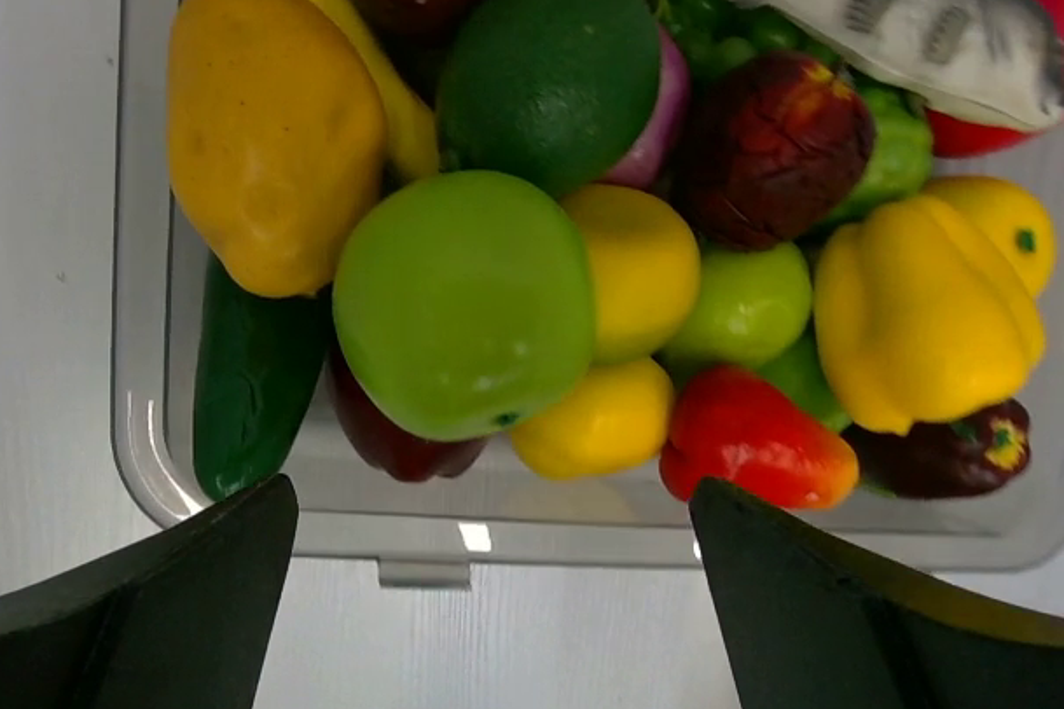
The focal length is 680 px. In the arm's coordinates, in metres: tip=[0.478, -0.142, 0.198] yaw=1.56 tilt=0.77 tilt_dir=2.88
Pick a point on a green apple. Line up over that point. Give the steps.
Green apple: at (463, 294)
Going straight down, the gripper lands at: (456, 450)
Gap right in the image ≈ 0.000 m
Gap up in the image ≈ 0.046 m
Image right, in the arm's axes = (cos(yaw), sin(yaw)) = (cos(1.56), sin(1.56)) = (0.011, 1.000)
Image up, in the arm's axes = (-sin(yaw), cos(yaw)) = (-1.000, 0.011)
Move = gap right * image right + gap up * image up = 0.000 * (0.011, 1.000) + 0.046 * (-1.000, 0.011) = (-0.046, 0.001) m
Target = tip + move = (0.478, -0.142) + (-0.046, 0.001) = (0.432, -0.141) m
Distance to move = sqrt((-0.046)^2 + 0.001^2) = 0.046 m
Already lined up (within 0.02 m)? 0.046 >= 0.02, so no
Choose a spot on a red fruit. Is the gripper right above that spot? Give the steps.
Red fruit: at (736, 430)
Going straight down, the gripper lands at: (456, 450)
Gap right in the image ≈ 0.120 m
Gap up in the image ≈ -0.004 m
Image right, in the arm's axes = (cos(yaw), sin(yaw)) = (cos(1.56), sin(1.56)) = (0.011, 1.000)
Image up, in the arm's axes = (-sin(yaw), cos(yaw)) = (-1.000, 0.011)
Move = gap right * image right + gap up * image up = 0.120 * (0.011, 1.000) + (-0.004) * (-1.000, 0.011) = (0.005, 0.120) m
Target = tip + move = (0.478, -0.142) + (0.005, 0.120) = (0.483, -0.022) m
Distance to move = sqrt(0.005^2 + 0.120^2) = 0.120 m
Lined up (within 0.02 m)? 0.120 >= 0.02, so no
